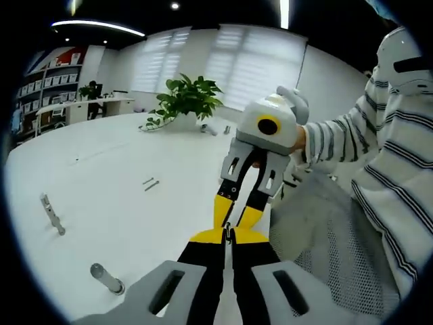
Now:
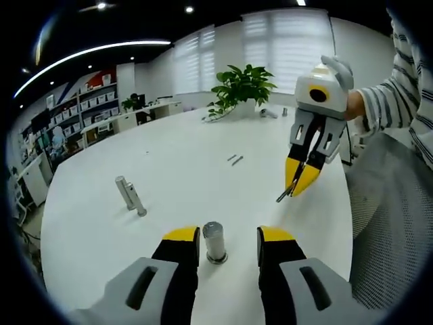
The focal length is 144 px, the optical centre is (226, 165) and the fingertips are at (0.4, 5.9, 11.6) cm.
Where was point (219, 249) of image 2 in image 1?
[112, 284]
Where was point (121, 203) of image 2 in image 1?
[46, 218]
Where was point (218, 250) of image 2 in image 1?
[111, 285]
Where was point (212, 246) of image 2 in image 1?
[104, 283]
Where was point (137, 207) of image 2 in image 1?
[57, 226]
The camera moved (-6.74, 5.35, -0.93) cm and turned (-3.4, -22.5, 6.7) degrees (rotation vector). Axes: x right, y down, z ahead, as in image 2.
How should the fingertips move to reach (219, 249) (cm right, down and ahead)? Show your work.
Match in image 1: (112, 284)
Lens distortion: too large to triangulate
Depth: about 13.4 cm
Right of the camera: about -0.7 cm
Down from the camera: about 8.9 cm
From the fingertips = (right, down, depth) - fingertips = (-0.7, 8.9, 13.4) - (0.4, 5.9, 11.6) = (-1.1, 3.0, 1.8) cm
Between the fingers? no
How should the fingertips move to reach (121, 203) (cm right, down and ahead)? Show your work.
Match in image 1: (46, 218)
Lens distortion: too large to triangulate
Depth: about 22.8 cm
Right of the camera: about -21.5 cm
Down from the camera: about 7.8 cm
From the fingertips = (right, down, depth) - fingertips = (-21.5, 7.8, 22.8) - (0.4, 5.9, 11.6) = (-21.9, 1.9, 11.2) cm
Between the fingers? no
